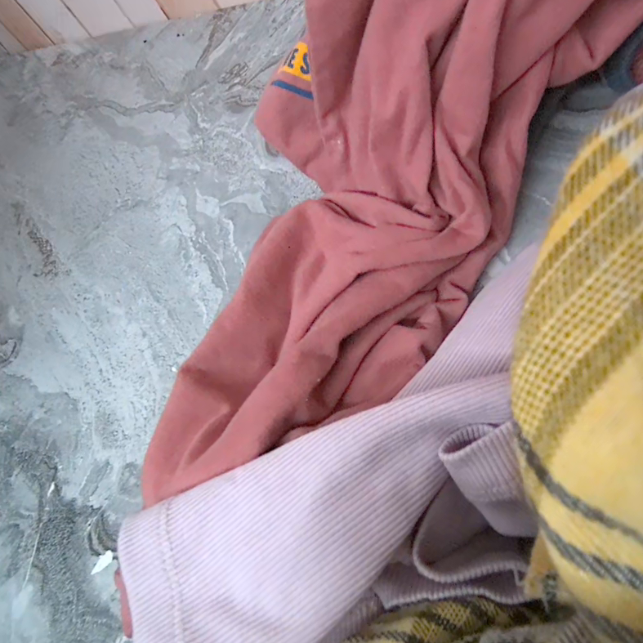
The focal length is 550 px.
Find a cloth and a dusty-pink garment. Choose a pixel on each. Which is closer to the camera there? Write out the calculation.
Cloth: pixel (460, 9), depth ≈ 17.8 cm
Dusty-pink garment: pixel (252, 560), depth ≈ 15.3 cm
Compare the depths: 15.3 < 17.8
Closer: dusty-pink garment
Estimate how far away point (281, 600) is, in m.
0.15
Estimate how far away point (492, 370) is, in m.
0.17
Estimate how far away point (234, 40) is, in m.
0.40
